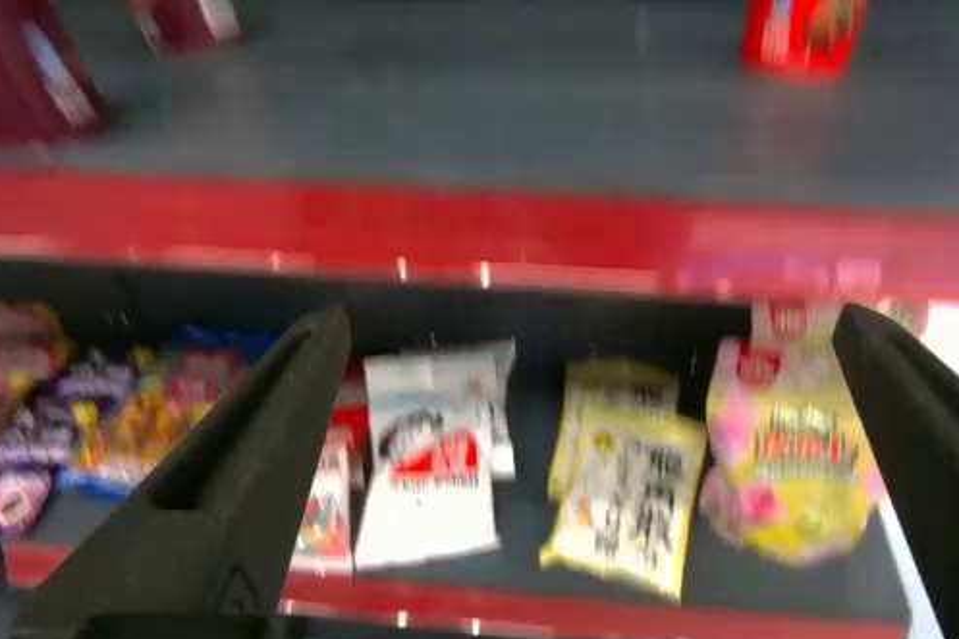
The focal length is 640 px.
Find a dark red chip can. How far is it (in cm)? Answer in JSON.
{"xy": [801, 35], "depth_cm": 36.8}
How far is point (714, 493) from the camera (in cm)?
61.7
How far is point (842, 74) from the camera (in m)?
0.396
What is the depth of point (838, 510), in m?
0.572
